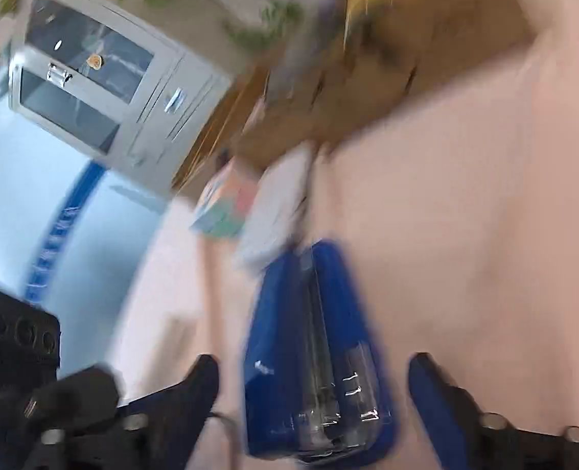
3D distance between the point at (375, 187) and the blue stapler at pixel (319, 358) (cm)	11
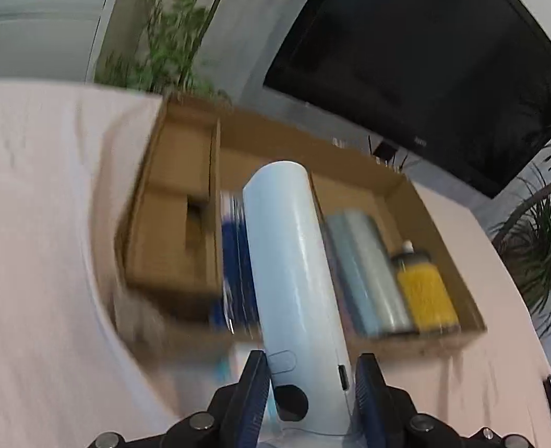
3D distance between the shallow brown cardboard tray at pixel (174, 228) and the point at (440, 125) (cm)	96
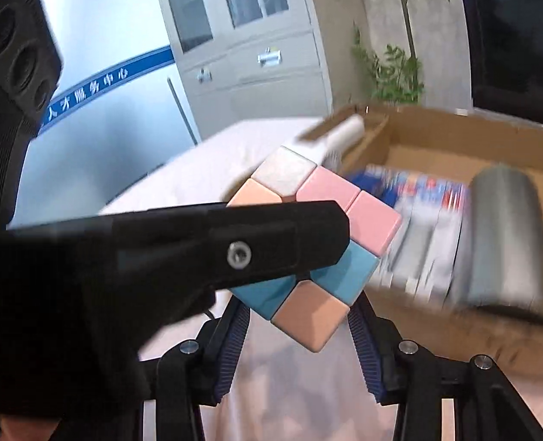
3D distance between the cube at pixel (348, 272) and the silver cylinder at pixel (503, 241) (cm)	12
